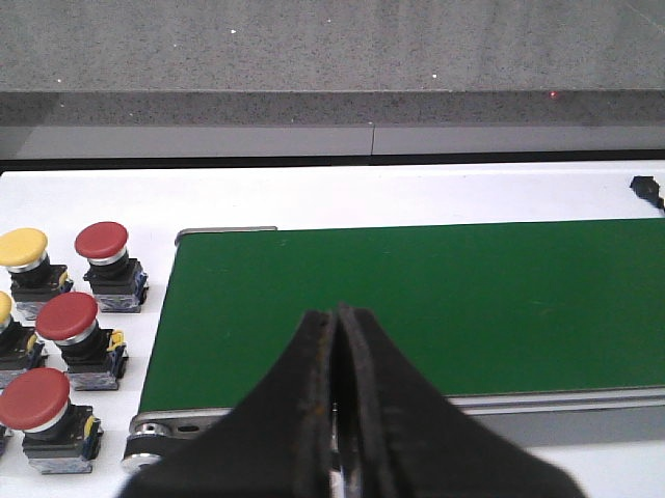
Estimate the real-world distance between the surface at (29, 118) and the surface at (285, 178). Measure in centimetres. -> 27cm
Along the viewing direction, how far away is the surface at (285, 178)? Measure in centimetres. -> 57cm
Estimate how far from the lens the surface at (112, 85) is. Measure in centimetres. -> 52cm
